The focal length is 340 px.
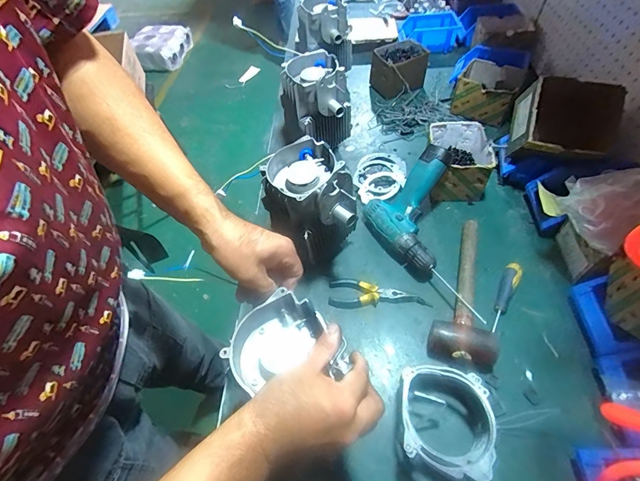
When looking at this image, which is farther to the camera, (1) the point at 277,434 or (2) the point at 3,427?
(1) the point at 277,434

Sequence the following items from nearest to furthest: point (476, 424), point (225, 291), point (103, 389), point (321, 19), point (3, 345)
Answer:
point (3, 345) → point (103, 389) → point (476, 424) → point (321, 19) → point (225, 291)

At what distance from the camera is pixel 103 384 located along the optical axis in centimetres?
38.5

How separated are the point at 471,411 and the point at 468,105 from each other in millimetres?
746

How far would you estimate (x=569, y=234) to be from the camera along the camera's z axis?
604 millimetres

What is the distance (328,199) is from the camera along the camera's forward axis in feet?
1.616

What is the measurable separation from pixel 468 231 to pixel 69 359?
641mm

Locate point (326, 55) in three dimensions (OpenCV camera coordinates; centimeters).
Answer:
(1.5, -40.2, 74.0)

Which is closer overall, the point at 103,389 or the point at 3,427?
the point at 3,427

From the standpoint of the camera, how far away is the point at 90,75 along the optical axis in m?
0.326

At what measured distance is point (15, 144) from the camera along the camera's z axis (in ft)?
0.613

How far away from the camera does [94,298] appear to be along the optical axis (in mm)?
287

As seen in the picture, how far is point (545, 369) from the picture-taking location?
52.8 centimetres

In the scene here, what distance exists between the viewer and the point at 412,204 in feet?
2.120

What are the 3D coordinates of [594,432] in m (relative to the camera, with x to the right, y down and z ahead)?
(0.382, 0.267, 0.473)

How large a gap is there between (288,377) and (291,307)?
11.5cm

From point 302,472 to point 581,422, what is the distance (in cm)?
40.0

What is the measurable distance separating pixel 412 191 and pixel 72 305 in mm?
554

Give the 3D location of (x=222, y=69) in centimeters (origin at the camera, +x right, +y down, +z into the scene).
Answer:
(-73.7, -129.0, 256.8)

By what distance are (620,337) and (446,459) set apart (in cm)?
32.2

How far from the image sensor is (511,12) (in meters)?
1.081

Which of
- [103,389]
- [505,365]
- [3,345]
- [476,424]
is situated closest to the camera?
[3,345]

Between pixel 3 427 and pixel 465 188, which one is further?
pixel 465 188
